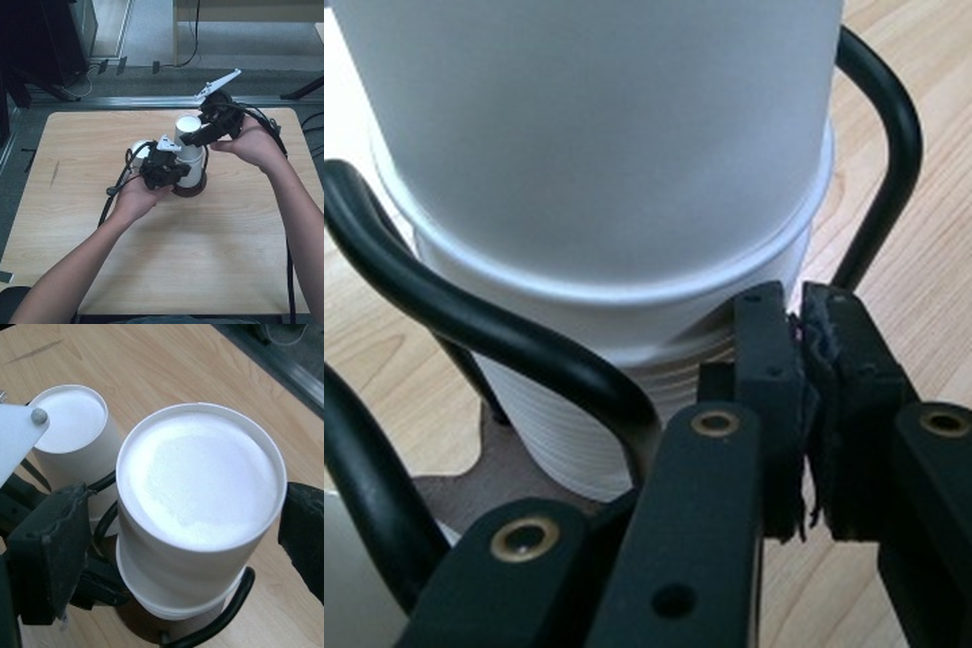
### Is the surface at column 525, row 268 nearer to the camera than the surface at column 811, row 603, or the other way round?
The surface at column 525, row 268, by the look of it.

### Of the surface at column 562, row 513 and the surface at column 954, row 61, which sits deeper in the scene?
Probably the surface at column 954, row 61.

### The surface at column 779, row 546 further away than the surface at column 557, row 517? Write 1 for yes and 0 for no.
1

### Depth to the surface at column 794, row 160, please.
Approximately 2.9 inches.

